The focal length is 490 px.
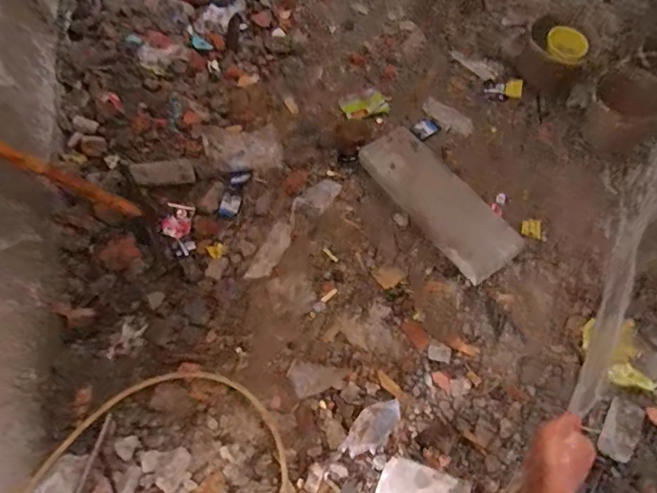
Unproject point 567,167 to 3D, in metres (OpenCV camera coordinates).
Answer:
(0.830, -0.275, 1.644)

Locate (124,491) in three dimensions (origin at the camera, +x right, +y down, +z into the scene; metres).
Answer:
(-0.499, 0.604, 1.229)

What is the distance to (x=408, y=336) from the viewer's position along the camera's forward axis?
1.386 m

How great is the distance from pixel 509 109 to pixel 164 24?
4.918ft

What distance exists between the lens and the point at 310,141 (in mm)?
1770

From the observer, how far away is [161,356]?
1412mm

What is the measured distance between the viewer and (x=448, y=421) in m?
1.267

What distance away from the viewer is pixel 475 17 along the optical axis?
2072 millimetres

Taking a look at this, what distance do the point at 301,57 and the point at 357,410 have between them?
144.7cm

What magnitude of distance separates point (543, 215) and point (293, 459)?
107.3 centimetres

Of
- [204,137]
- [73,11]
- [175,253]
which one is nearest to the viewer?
[175,253]

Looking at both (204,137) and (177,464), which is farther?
(204,137)

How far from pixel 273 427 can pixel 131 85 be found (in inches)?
54.34

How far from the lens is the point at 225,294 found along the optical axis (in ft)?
4.959

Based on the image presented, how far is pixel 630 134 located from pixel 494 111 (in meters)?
0.466

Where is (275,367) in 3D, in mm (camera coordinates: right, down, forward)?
(-147, 338, 1372)

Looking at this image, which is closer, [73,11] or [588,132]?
[588,132]

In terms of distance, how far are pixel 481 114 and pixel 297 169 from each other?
2.358 ft

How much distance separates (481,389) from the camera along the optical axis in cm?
128.9

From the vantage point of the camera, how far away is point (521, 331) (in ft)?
4.485

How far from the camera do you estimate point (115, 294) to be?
155.3 centimetres

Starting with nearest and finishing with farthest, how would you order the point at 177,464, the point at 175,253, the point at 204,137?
the point at 177,464 < the point at 175,253 < the point at 204,137

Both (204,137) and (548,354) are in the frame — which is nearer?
(548,354)
